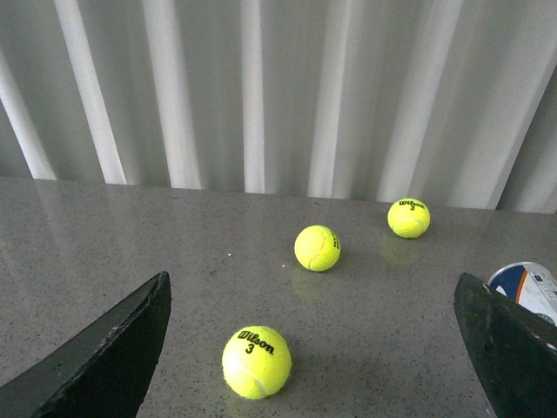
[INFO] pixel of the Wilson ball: (257, 360)
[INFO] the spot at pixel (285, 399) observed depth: 344 millimetres
